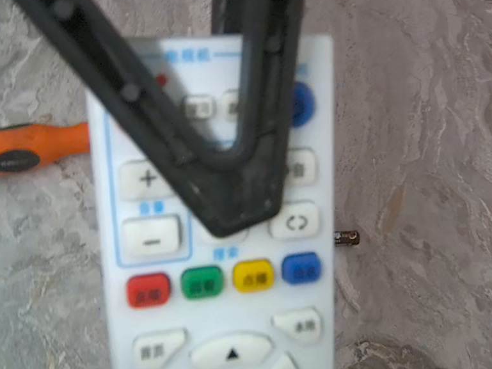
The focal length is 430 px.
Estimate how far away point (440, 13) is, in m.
0.46
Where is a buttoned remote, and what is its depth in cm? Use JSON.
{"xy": [224, 340], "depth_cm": 9.0}
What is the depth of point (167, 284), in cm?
8.5
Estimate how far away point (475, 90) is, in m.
0.43
